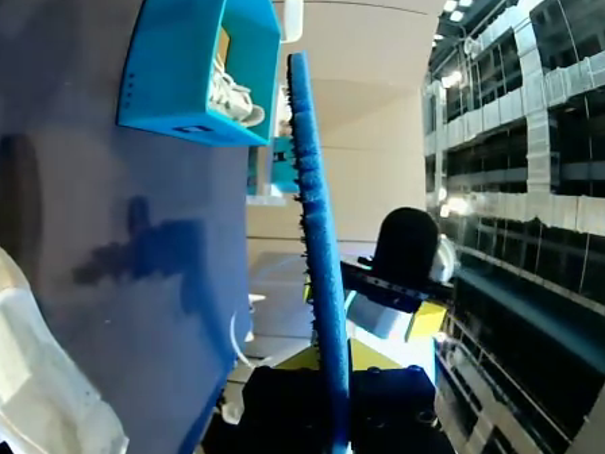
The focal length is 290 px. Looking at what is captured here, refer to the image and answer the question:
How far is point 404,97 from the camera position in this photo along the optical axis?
236.3cm

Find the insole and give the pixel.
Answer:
(320, 262)

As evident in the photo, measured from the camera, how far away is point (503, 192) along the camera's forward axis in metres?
4.47

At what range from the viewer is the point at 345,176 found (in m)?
2.39

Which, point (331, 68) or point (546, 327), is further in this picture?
point (546, 327)

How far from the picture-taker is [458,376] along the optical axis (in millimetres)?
5154

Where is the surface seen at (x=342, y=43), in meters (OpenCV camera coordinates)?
(0.291, -1.589, 2.098)

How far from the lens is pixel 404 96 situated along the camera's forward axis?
7.750 ft

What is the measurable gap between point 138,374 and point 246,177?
0.73m

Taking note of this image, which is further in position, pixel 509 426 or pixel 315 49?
pixel 509 426

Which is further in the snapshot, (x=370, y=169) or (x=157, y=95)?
(x=370, y=169)

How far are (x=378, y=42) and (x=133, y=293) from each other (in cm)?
252.8

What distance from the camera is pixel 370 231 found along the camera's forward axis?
7.806 ft

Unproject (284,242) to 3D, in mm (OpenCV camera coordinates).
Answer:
(-153, 129, 2382)

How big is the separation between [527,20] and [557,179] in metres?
3.05

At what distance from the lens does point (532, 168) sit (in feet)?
11.74

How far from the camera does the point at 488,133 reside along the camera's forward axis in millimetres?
4730

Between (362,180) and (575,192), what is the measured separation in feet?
11.45
